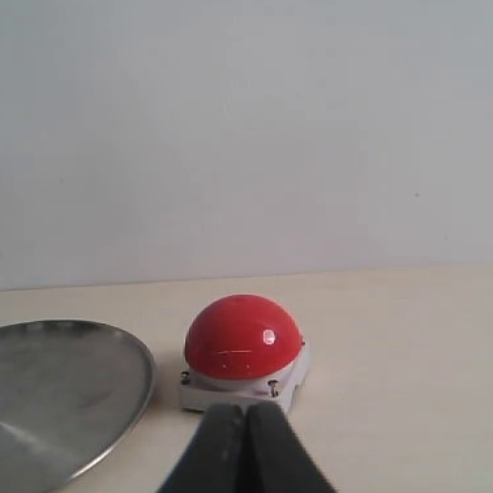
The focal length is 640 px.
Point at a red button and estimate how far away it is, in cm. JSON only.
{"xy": [244, 337], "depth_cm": 46.5}
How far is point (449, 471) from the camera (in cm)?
40.6
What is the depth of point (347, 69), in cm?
60.3
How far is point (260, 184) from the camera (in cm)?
66.5
